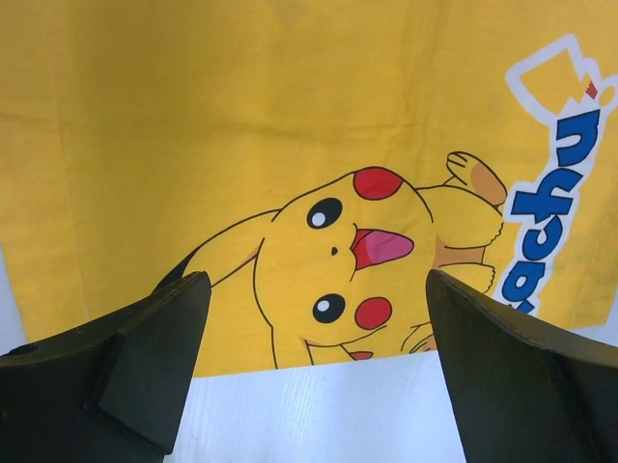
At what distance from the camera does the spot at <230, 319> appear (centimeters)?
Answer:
The image puts the spot at <230, 319> at a depth of 30.0 centimeters.
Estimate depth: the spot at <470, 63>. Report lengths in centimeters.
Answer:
The estimated depth of the spot at <470, 63> from the camera is 27.0 centimeters.
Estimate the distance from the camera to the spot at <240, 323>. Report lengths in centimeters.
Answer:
Measured from the camera, the spot at <240, 323> is 30.4 centimeters away.
